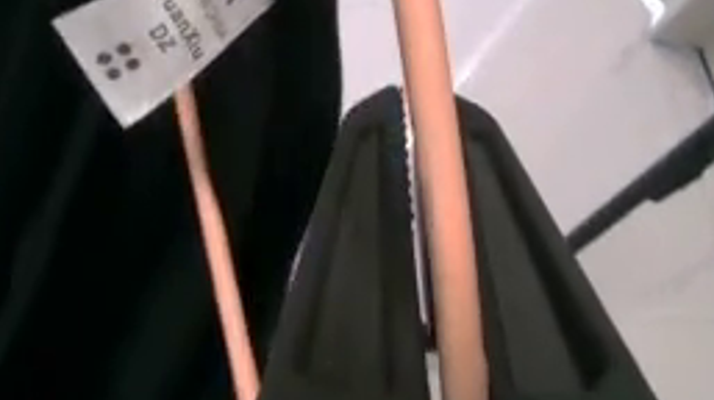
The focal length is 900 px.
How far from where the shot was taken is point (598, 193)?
5.132 ft

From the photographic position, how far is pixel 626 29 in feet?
5.91

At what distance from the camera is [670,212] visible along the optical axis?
160.5 centimetres

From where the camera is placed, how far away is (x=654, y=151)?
1.66 m

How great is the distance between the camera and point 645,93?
1.73 meters

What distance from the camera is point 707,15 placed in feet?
5.73

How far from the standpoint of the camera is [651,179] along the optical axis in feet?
3.06
